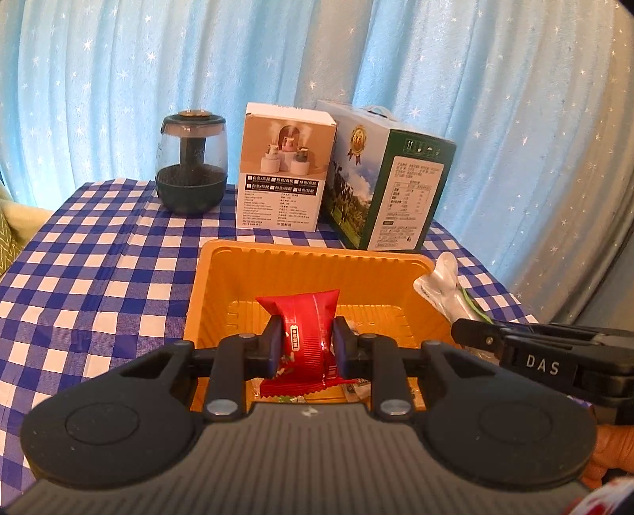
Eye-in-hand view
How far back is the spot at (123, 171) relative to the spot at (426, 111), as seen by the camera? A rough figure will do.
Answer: ~12 centimetres
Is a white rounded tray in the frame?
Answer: No
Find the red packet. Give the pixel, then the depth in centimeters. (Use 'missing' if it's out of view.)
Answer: (305, 317), 14 centimetres
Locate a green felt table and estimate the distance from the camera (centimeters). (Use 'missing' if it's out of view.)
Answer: missing
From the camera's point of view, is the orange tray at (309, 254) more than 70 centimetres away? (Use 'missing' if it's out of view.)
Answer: No
